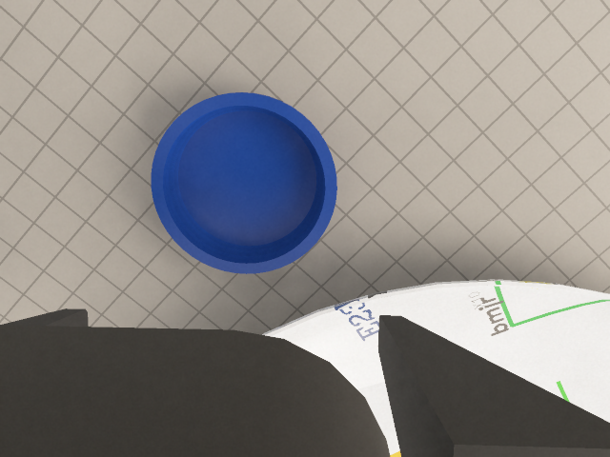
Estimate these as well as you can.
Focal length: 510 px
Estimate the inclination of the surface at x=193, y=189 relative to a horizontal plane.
0 degrees
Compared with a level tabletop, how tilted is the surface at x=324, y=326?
26 degrees
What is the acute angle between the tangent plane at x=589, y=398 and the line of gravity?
80 degrees
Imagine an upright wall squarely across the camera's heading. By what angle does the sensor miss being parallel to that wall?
72 degrees
